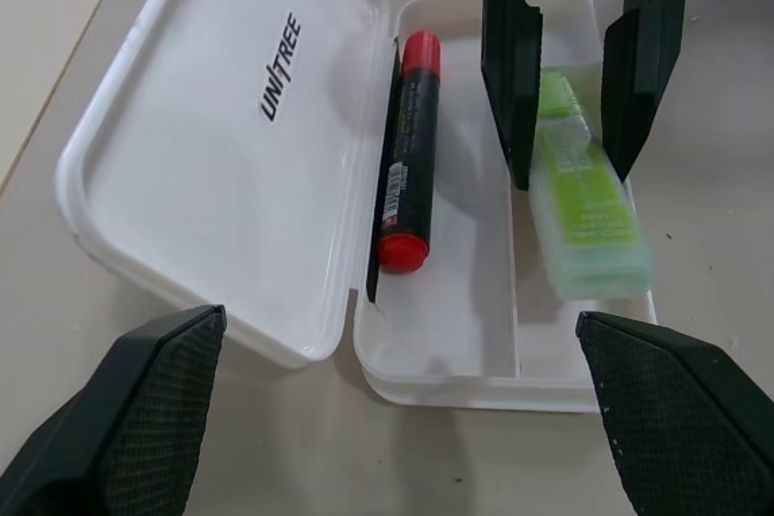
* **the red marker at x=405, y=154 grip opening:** 16 mm
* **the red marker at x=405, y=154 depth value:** 202 mm
